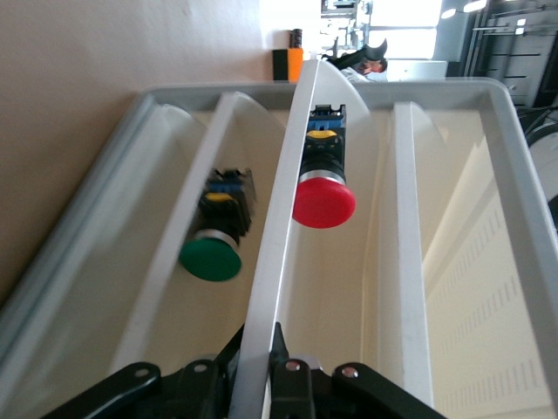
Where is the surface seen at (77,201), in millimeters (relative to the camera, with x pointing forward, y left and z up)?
(227, 139, 8)

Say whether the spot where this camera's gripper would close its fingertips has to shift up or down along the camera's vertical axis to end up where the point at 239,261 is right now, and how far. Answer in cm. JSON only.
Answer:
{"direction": "up", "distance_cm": 3.2}

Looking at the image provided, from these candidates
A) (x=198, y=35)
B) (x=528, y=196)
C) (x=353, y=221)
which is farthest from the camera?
(x=198, y=35)

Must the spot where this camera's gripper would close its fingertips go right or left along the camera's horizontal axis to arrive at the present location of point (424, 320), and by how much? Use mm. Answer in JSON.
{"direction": "right", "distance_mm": 78}

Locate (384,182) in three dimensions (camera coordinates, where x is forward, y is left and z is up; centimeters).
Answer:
(22.9, -7.0, 2.1)

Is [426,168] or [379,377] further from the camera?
[426,168]

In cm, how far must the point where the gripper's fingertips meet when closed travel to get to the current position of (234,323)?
10.8

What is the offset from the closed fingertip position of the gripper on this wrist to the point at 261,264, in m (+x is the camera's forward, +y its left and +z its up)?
(-0.014, -0.001, 0.039)

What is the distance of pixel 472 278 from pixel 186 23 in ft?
1.176

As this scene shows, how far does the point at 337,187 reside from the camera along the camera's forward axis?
18.2cm

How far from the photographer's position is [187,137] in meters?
0.287

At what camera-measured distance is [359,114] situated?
23.8 cm

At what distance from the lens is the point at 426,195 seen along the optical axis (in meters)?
0.280

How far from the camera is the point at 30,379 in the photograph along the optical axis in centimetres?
18.6

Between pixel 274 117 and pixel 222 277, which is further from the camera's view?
pixel 274 117

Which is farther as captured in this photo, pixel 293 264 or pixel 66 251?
pixel 293 264

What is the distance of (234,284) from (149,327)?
9.2 cm

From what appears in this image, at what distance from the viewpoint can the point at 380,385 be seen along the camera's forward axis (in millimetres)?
104

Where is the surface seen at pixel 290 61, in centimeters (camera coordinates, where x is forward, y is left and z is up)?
(66.5, -1.8, 30.0)

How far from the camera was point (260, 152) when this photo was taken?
268 mm

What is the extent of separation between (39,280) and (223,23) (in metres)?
0.379

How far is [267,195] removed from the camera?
0.869ft

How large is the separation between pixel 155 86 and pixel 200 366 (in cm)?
24.8

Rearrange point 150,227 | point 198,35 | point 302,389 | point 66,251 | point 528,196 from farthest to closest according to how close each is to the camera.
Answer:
point 198,35 > point 150,227 > point 66,251 > point 528,196 > point 302,389

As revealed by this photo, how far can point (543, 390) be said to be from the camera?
16.7 cm

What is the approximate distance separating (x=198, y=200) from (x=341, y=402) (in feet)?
0.484

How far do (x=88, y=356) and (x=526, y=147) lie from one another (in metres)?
0.297
